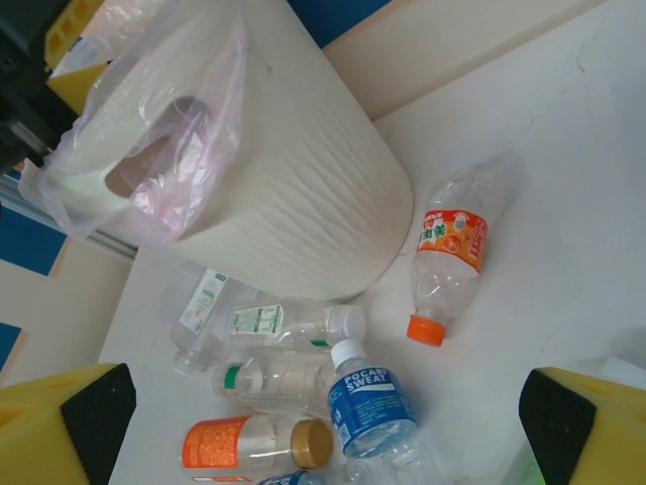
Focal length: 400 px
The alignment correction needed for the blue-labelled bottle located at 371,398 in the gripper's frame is 36 millimetres to the right and 169 millimetres down.
